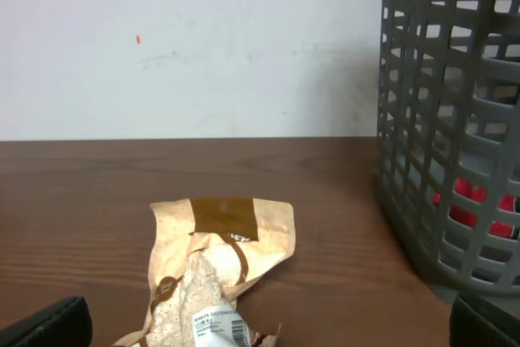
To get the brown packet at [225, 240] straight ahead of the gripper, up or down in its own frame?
Down
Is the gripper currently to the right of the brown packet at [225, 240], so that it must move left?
Yes
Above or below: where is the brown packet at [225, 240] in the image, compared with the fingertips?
Above
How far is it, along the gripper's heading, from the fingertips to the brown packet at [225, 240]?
Approx. 0.208 m
